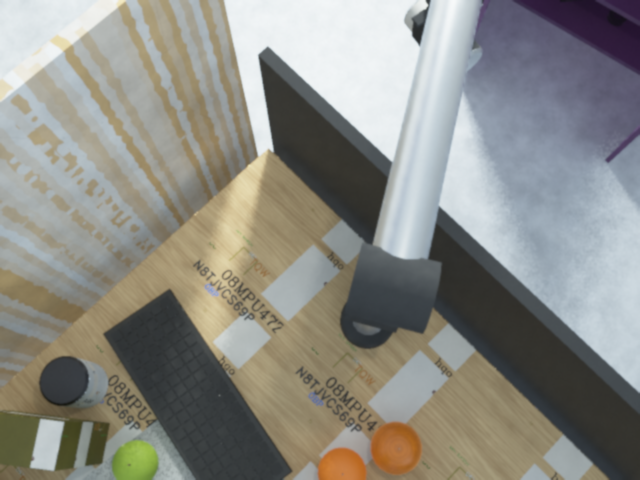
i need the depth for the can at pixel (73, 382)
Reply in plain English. The range from the camera to the can at pixel (73, 382) is 1.066 metres.
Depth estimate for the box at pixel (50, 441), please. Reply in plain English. Relative to the camera, the box at pixel (50, 441) sits at a depth of 0.940 metres.
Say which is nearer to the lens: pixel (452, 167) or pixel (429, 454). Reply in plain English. Of pixel (452, 167) and pixel (429, 454), the camera is closer to pixel (429, 454).
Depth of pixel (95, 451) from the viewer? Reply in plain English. The camera's distance to pixel (95, 451) comes out to 1.097 metres.
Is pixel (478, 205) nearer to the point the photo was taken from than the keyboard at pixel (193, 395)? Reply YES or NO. NO.
